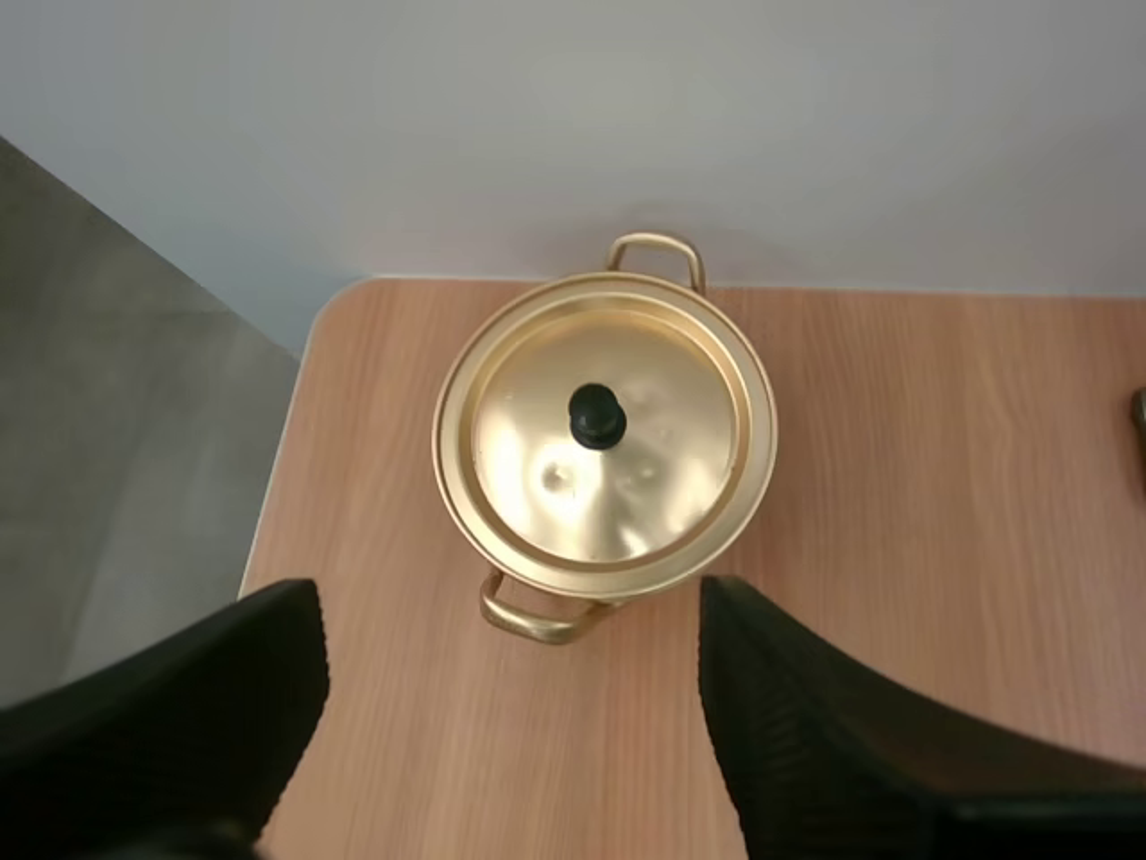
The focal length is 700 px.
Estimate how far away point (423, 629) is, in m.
0.399
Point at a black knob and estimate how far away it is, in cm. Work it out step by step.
Pixel: (598, 421)
Edge pixels: (597, 384), (597, 448)
Apparent size = 448 - 384 = 64 px
Physical size: about 3.2 cm
Depth = focal length * physical size / apparent size = 700 * 3.2 / 64 = 35.0 cm
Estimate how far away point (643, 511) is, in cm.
32.8
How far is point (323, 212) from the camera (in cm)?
42.9
